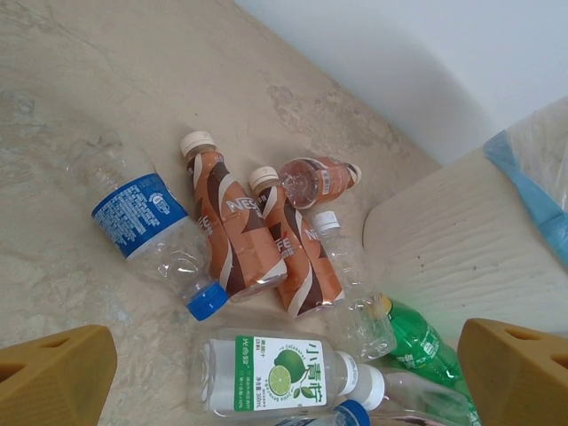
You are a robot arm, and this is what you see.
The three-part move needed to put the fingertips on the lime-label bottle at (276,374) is 5 mm to the left, 166 mm down and 121 mm forward.
